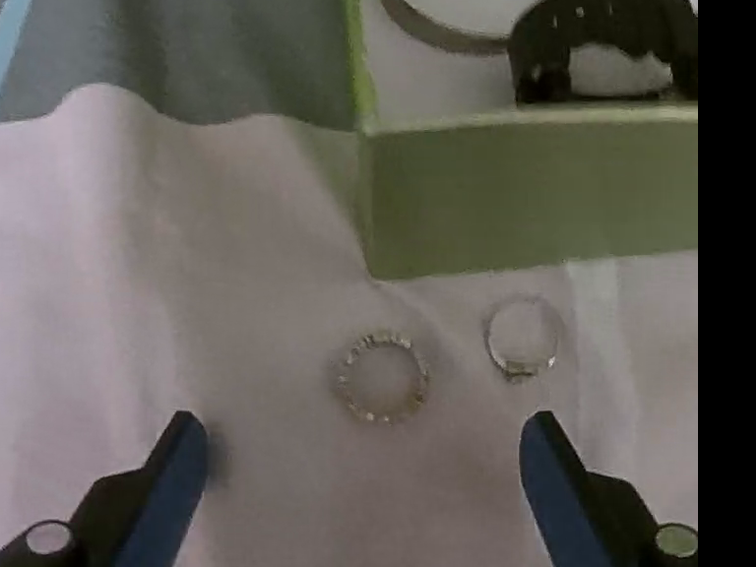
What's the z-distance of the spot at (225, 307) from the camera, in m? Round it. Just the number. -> 0.14
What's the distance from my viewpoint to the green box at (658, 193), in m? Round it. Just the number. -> 0.11
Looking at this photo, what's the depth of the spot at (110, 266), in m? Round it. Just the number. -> 0.15
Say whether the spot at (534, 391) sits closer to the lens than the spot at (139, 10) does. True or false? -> true
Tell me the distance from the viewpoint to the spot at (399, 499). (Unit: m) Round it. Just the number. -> 0.13
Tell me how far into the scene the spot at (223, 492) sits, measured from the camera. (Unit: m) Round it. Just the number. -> 0.13
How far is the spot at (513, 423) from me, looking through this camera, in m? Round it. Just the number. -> 0.14
